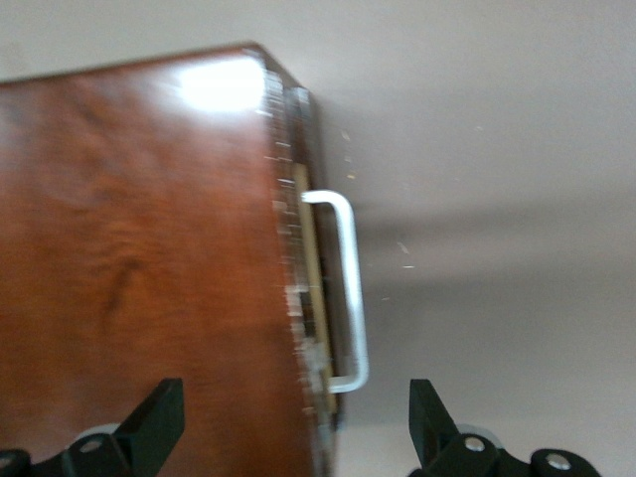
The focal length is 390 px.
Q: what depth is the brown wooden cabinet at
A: about 237 millimetres
